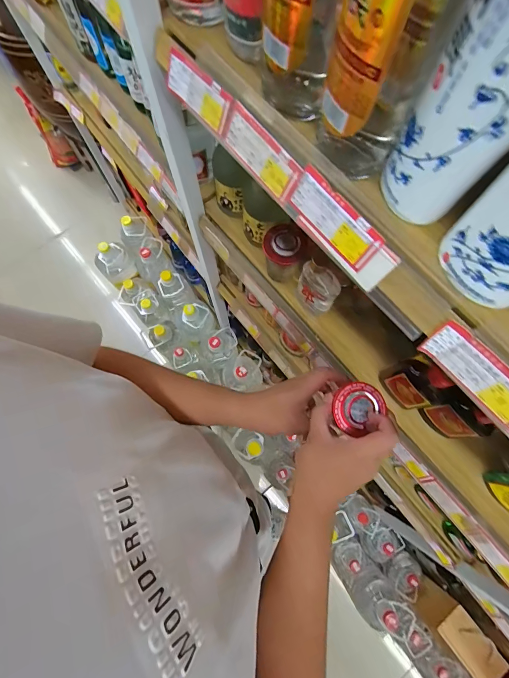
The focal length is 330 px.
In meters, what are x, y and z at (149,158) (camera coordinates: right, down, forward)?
(-0.222, -0.382, 0.698)

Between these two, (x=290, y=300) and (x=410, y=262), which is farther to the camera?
(x=290, y=300)

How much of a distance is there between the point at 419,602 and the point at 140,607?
1.354 m

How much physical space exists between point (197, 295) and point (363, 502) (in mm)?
1066

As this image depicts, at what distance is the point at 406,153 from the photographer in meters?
0.230

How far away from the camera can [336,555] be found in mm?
1157

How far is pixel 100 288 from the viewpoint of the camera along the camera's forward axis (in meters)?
2.572

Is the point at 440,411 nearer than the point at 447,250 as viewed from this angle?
No

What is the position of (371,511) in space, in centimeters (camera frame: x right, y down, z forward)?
(41.9, 61.6, 118.0)

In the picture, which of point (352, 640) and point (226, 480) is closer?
point (226, 480)

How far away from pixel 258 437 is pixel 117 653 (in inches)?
40.28

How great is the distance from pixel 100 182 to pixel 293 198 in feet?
6.446

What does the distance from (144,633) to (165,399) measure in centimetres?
28.5

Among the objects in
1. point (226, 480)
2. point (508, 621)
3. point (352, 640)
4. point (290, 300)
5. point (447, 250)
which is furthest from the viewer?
point (352, 640)

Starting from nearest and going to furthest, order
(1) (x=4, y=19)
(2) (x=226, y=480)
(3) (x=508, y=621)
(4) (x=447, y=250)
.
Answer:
(4) (x=447, y=250) → (2) (x=226, y=480) → (3) (x=508, y=621) → (1) (x=4, y=19)

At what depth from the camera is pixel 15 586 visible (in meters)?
0.149

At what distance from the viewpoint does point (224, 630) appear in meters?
0.228

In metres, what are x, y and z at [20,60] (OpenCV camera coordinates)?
(-0.762, -0.908, 1.073)

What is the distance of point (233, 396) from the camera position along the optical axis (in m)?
0.439

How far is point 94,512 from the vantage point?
0.648 ft

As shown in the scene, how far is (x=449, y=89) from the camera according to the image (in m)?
0.183

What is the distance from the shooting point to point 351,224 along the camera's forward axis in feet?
0.890

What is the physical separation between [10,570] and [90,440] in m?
0.085
